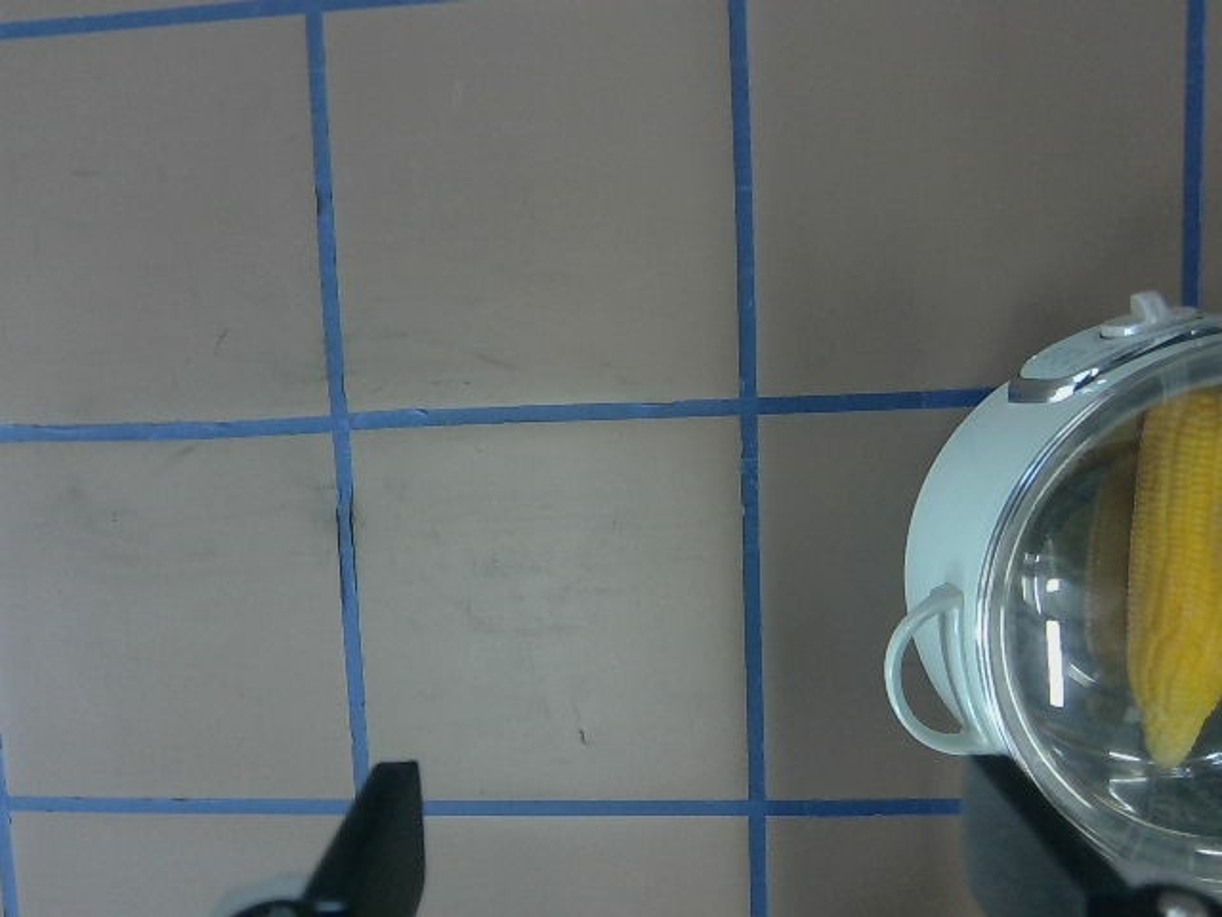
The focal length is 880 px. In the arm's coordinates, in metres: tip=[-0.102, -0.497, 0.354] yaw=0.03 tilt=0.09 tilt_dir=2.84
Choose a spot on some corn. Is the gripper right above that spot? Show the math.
Corn: at (1177, 497)
Spot straight below the gripper: (691, 514)
Error right in the image ≈ 0.222 m
Error up in the image ≈ 0.019 m
Image right, in the arm's axes = (cos(yaw), sin(yaw)) = (cos(0.03), sin(0.03)) = (1.000, 0.030)
Image up, in the arm's axes = (-sin(yaw), cos(yaw)) = (-0.030, 1.000)
Move = error right × image right + error up × image up = 0.222 × (1.000, 0.030) + 0.019 × (-0.030, 1.000) = (0.221, 0.026) m
New position = tip + move = (-0.102, -0.497) + (0.221, 0.026) = (0.119, -0.471) m
Distance to move = √(0.221² + 0.026²) = 0.223 m
Lined up (within 0.02 m)? 0.223 ≥ 0.02, so no
